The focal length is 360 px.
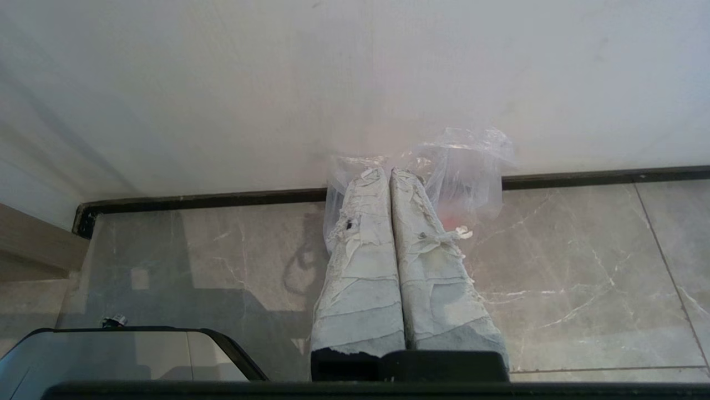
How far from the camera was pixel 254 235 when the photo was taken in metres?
0.771

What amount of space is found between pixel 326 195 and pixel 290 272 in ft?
0.581

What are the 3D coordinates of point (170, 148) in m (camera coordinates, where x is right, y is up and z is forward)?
(-0.318, 0.093, 0.616)

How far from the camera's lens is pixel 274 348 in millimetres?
671

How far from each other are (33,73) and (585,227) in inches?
37.15

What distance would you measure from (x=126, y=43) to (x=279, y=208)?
43.9 centimetres

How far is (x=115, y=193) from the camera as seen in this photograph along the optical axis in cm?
76.1

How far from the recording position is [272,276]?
73.0cm

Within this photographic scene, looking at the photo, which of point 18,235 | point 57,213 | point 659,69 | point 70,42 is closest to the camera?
point 70,42

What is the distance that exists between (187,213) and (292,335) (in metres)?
0.365

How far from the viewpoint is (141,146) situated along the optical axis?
609 mm

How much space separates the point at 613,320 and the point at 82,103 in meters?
0.940

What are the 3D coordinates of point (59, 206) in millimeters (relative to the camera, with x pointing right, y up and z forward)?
(-610, -10, 735)

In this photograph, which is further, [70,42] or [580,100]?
[580,100]

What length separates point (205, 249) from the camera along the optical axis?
2.508 ft

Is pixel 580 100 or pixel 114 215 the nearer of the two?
pixel 580 100

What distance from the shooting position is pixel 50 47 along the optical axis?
0.416 metres

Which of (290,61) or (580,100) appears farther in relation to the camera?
(580,100)

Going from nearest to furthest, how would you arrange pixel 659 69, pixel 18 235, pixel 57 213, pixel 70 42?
pixel 70 42 < pixel 659 69 < pixel 18 235 < pixel 57 213

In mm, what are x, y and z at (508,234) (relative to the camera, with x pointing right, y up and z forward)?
(311, -67, 732)

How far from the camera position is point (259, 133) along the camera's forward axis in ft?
1.929

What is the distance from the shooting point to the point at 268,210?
793mm

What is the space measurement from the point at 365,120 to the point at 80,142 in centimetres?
47.0
